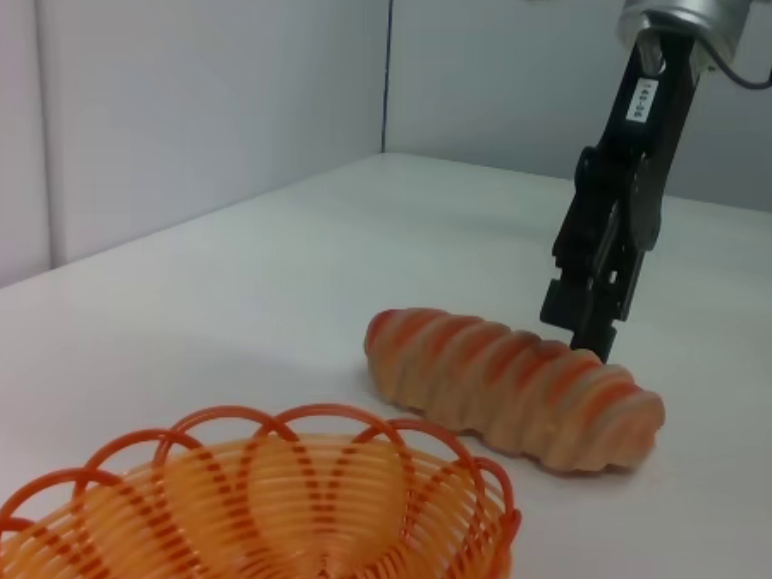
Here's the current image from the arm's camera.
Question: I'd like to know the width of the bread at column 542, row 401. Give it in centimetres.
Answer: 4.7

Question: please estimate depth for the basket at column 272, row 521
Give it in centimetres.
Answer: 33.4

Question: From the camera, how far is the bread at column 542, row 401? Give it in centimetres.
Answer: 39.8

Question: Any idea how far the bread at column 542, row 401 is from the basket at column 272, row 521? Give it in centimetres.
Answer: 11.4

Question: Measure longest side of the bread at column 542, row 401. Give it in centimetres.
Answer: 13.1

